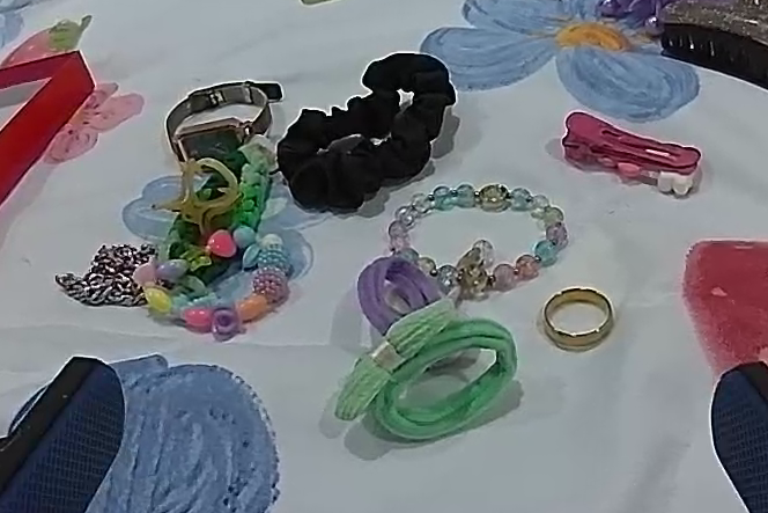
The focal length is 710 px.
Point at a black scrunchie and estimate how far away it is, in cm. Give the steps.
Pixel: (337, 161)
Opposite edges: (290, 191), (450, 80)
Span in pixels = sqrt((450 - 290)^2 + (191 - 80)^2) = 195 px
Physical span: about 8.7 cm
Distance from the camera = focal length * physical span / span in pixels = 710 * 8.7 / 195 = 31.7 cm
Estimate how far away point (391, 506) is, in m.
0.183
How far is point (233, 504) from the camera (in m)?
0.187
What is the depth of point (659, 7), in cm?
36.7
